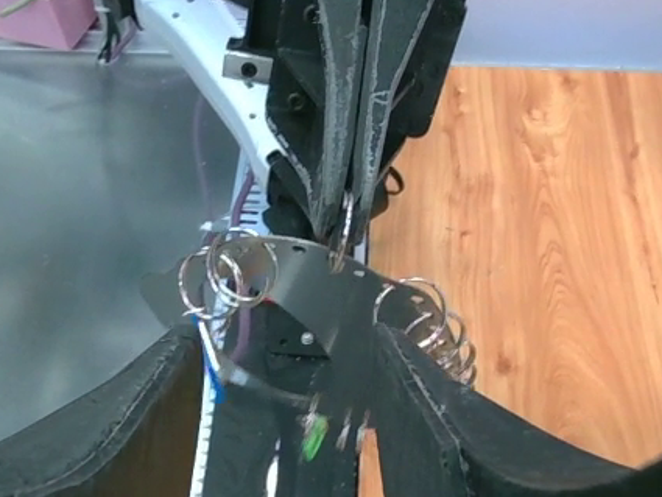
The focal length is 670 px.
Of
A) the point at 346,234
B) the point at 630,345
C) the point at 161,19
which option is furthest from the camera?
the point at 630,345

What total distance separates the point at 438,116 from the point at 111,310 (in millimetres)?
380

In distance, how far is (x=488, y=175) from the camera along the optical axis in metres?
0.663

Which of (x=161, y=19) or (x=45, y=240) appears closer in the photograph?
(x=161, y=19)

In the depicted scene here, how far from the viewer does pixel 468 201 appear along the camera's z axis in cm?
64.7

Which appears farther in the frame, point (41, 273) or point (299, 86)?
point (41, 273)

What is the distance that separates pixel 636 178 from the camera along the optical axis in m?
0.662

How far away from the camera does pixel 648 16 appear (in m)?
0.728

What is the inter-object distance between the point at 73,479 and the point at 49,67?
0.770 metres

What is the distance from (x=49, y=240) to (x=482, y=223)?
1.342 feet

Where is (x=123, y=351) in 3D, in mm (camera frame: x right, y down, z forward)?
(-178, 88, 562)

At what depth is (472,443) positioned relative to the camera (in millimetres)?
81

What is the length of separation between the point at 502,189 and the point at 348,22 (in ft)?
1.617

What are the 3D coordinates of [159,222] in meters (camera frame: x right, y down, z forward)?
(-0.164, -0.025, 0.631)

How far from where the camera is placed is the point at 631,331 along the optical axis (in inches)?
22.76

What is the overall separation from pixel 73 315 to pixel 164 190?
15.1cm

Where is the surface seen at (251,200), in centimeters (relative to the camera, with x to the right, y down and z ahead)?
(-7.7, -4.6, 64.3)

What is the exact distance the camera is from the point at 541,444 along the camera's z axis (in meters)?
0.081

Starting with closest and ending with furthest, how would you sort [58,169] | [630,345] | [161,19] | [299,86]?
[299,86] < [161,19] < [630,345] < [58,169]

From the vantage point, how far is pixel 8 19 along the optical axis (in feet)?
2.378

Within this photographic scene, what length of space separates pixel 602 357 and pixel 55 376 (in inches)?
18.03

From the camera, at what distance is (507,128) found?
0.694 meters

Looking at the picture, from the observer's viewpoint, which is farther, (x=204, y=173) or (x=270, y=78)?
(x=204, y=173)
